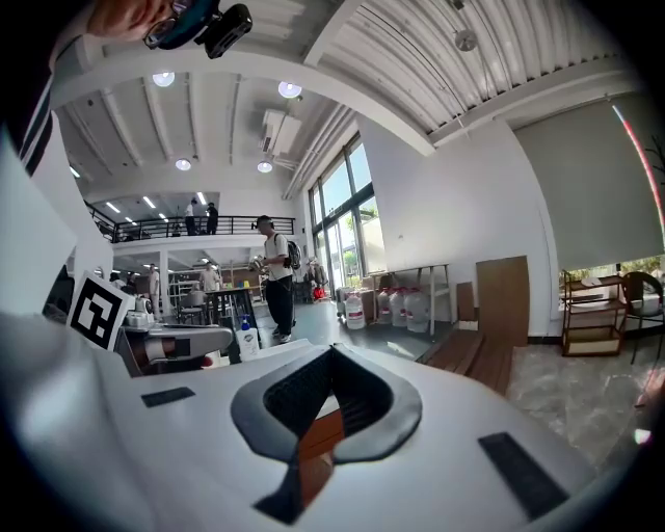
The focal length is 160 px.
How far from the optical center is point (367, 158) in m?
2.833

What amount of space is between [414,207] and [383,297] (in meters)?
1.457

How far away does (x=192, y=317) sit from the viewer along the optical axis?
286.8 cm

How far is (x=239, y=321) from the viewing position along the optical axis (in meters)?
2.936

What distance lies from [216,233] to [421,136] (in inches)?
264.96

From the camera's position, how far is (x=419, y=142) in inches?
62.84

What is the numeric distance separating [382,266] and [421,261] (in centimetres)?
107.1

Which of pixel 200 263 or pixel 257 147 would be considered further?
pixel 200 263

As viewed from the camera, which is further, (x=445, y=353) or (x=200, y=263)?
(x=200, y=263)

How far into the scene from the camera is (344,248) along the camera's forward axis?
4301mm

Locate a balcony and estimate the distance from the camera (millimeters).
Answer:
(198, 223), 4909 millimeters

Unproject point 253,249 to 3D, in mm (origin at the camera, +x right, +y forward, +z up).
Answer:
(-3364, 6157, 767)

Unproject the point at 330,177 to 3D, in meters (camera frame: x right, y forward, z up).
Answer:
(-0.078, 4.706, 2.967)

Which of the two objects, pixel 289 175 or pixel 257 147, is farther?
pixel 289 175

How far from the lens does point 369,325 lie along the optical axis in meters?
2.167

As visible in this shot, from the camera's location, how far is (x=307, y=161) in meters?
4.669

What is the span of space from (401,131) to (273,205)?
6.019 m

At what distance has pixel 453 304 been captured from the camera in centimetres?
167.6
